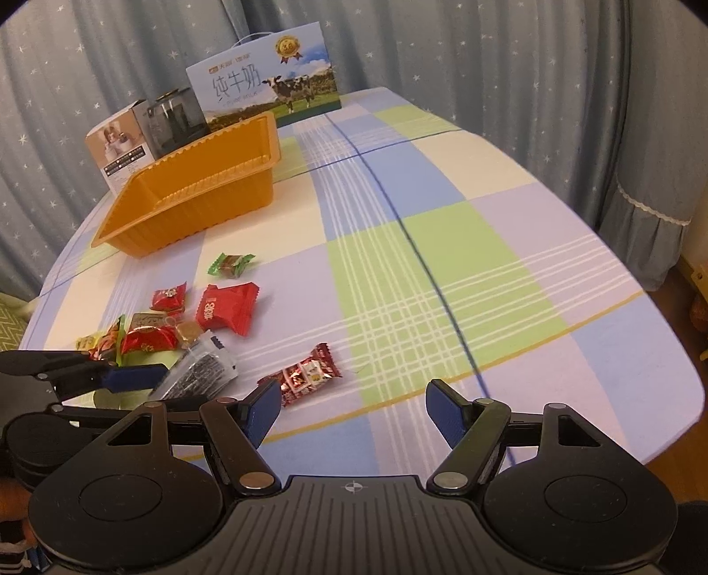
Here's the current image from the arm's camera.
I'm trying to figure out if the point at (291,116) or the point at (482,346) is closer to the camera. Which?
It's the point at (482,346).

Of the two, the point at (344,265) and the point at (182,539), which is closest to the camera?
The point at (182,539), by the look of it.

From where this photo was taken, how far away is the point at (509,393), in centimetres?
I'd say 17.8 cm.

Of the point at (325,238) and the point at (404,300), which sits deeper in the scene?
I'd go with the point at (325,238).

